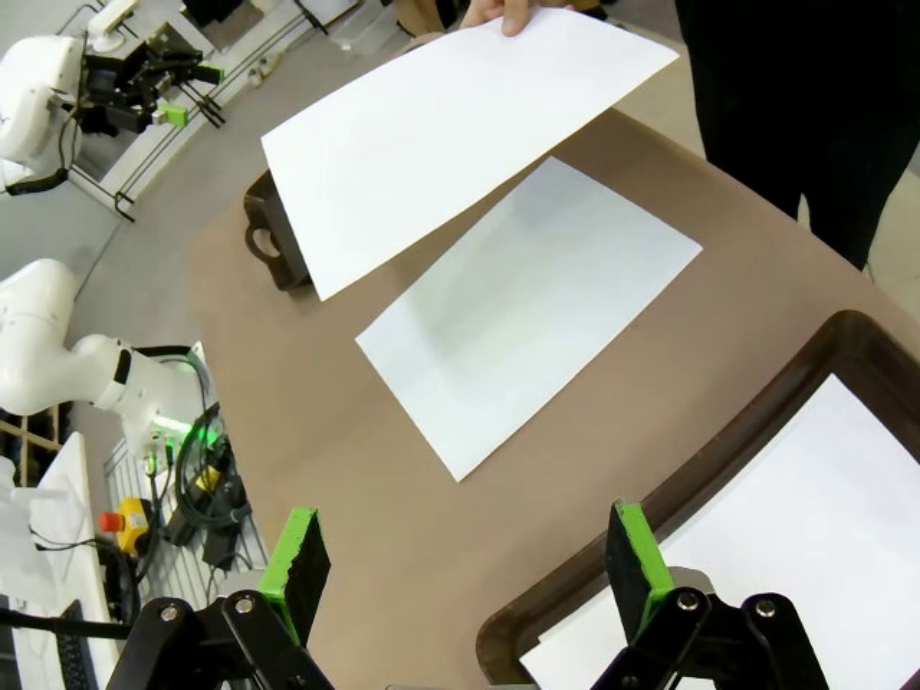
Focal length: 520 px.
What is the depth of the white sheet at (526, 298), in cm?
50.0
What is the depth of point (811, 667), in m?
0.064
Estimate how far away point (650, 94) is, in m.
1.621
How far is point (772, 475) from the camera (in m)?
0.318
